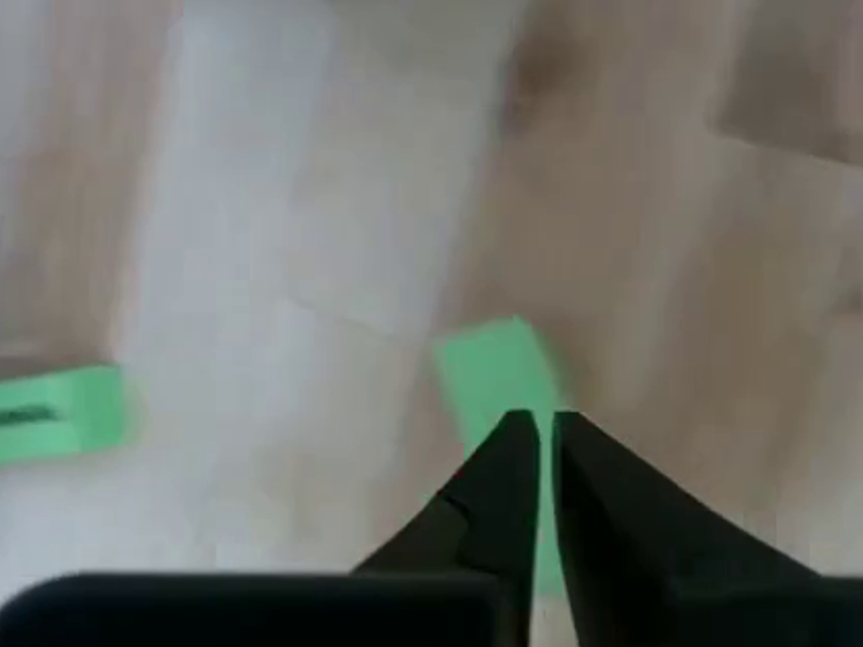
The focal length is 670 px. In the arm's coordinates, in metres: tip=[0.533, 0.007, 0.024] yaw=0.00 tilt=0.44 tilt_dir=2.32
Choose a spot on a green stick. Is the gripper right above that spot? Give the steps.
Green stick: at (501, 376)
Spot straight below the gripper: (575, 409)
Offset right in the image ≈ -0.015 m
Offset up in the image ≈ 0.007 m
Image right, in the arm's axes = (cos(yaw), sin(yaw)) = (cos(0.00), sin(0.00)) = (1.000, 0.000)
Image up, in the arm's axes = (-sin(yaw), cos(yaw)) = (0.000, 1.000)
Move = offset right · image right + offset up · image up = -0.015 · (1.000, 0.000) + 0.007 · (0.000, 1.000) = (-0.015, 0.007) m
New position = tip + move = (0.533, 0.007) + (-0.015, 0.007) = (0.518, 0.014) m
Length of the move = √((-0.015)² + 0.007²) = 0.017 m
Lined up (within 0.02 m)? 0.017 < 0.02, so yes
